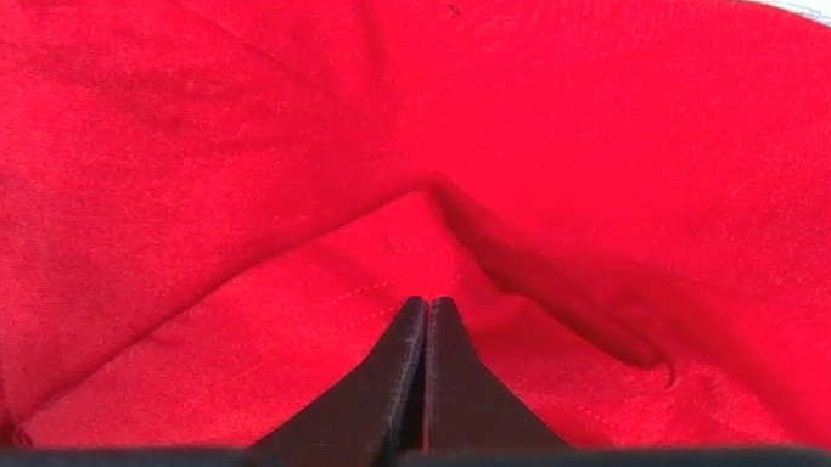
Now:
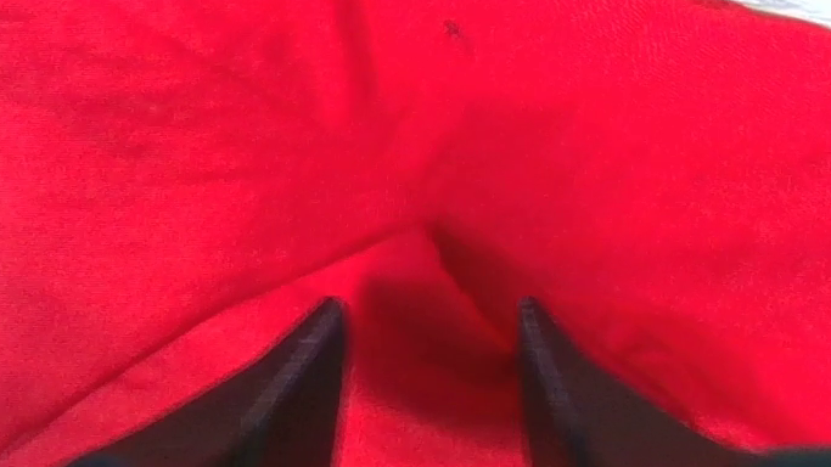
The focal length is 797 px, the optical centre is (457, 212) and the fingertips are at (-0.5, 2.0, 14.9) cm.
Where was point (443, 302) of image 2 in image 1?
[449, 258]
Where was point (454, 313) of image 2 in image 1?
[459, 268]
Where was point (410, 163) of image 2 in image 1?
[417, 132]
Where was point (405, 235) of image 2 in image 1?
[412, 197]
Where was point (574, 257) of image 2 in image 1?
[565, 217]
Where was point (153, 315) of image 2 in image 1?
[183, 277]
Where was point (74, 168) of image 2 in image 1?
[116, 141]
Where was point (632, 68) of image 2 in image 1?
[614, 46]
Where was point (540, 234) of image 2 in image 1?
[535, 196]
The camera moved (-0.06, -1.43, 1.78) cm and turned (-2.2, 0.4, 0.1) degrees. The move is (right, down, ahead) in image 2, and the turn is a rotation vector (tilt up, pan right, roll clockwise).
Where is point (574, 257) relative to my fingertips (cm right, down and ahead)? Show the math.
Match in image 1: (565, 217)
Lens distortion: small
Without the rotation = (565, 217) rotated by (2.2, -0.4, -0.1) degrees = (559, 186)
Shift in y = 186 - 257 = -71 px
Pixels from centre = 186 - 212 = -26 px
Depth = (focal length * move down - pixels from centre * move ahead) / shift = (797 * (-1.43) - (-26) * 1.78) / (-71) = (-1139.71 - (-46.28)) / (-71) = -1093.43 / (-71) = 15.4 cm
Right of the camera = (x - centre x) * depth / focal length = (574 - 457) * 15.4 / 797 = 2.3 cm
Down from the camera = (y - centre y) * depth / focal length = (257 - 212) * 15.4 / 797 = 0.9 cm
Offset = (right, down, depth) - fingertips = (2.3, 0.9, 15.4) - (-0.5, 2.0, 14.9) = (2.8, -1.1, 0.5) cm
Between the fingers? maybe
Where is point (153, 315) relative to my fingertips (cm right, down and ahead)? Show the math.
Match in image 1: (183, 277)
Lens distortion: small
Without the rotation = (183, 277) rotated by (2.2, -0.4, -0.1) degrees = (178, 247)
Shift in y = 247 - 315 = -68 px
Pixels from centre = 247 - 212 = 35 px
Depth = (focal length * move down - pixels from centre * move ahead) / shift = (797 * (-1.43) - 35 * 1.78) / (-68) = (-1139.71 - 62.3) / (-68) = -1202.01 / (-68) = 17.7 cm
Right of the camera = (x - centre x) * depth / focal length = (153 - 457) * 17.7 / 797 = -6.8 cm
Down from the camera = (y - centre y) * depth / focal length = (315 - 212) * 17.7 / 797 = 2.3 cm
Offset = (right, down, depth) - fingertips = (-6.8, 2.3, 17.7) - (-0.5, 2.0, 14.9) = (-6.3, 0.3, 2.8) cm
Between the fingers? no
